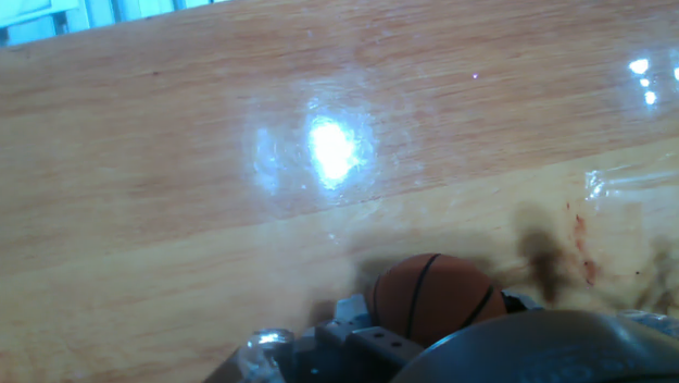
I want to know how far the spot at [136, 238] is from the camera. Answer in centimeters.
35.9 cm.
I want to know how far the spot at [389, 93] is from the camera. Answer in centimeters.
36.0 cm.
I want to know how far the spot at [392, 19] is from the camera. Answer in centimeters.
36.1 cm.
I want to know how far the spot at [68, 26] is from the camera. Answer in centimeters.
36.5 cm.
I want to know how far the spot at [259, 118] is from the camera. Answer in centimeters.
36.0 cm.
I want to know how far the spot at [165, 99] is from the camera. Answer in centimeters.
36.1 cm.
